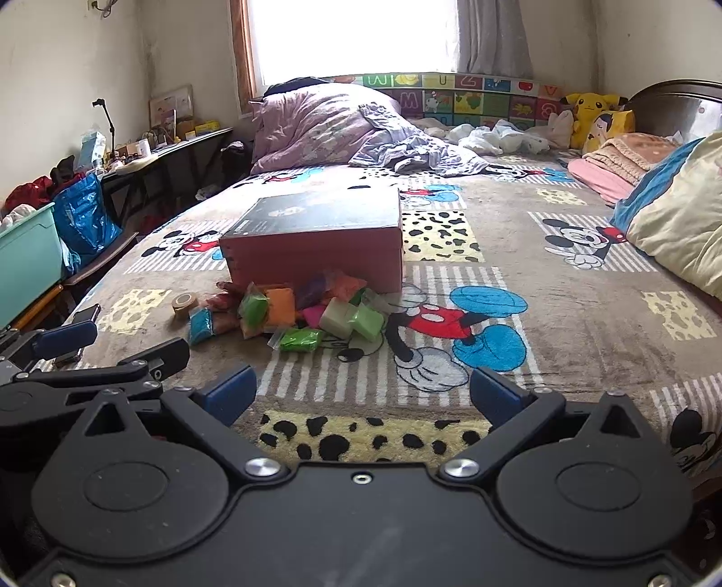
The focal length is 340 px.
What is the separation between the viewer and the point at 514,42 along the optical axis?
139.4cm

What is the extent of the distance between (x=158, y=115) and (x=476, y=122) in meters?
2.155

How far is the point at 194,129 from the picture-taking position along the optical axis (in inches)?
71.59

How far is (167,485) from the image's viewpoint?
4.5cm

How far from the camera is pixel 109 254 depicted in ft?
3.685

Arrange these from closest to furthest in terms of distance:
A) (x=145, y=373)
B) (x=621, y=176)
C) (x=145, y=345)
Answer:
1. (x=145, y=373)
2. (x=145, y=345)
3. (x=621, y=176)

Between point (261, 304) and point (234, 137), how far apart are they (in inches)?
76.51

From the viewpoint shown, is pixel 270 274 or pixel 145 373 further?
pixel 270 274

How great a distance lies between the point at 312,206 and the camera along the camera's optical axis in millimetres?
577

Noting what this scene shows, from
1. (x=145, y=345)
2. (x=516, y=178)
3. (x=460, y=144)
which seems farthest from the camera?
(x=460, y=144)

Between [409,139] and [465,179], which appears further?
[409,139]

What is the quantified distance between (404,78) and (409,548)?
80.08 inches

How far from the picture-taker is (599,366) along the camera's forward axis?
351 millimetres

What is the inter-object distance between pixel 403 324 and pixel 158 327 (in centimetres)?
39.8

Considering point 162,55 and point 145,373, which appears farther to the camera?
point 162,55

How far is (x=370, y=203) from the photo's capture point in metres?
0.559

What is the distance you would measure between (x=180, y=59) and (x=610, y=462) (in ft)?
8.625

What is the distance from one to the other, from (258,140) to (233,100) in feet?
2.152

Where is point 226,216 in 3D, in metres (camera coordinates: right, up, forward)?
(-0.410, 0.224, 0.935)

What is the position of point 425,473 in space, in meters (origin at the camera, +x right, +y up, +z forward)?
(0.012, -0.034, 0.056)

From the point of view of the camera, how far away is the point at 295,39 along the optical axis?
63.77 inches

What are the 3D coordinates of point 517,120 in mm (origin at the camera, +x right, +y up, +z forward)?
(931, 1032, 1681)

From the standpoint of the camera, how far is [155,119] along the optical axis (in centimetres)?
184.2
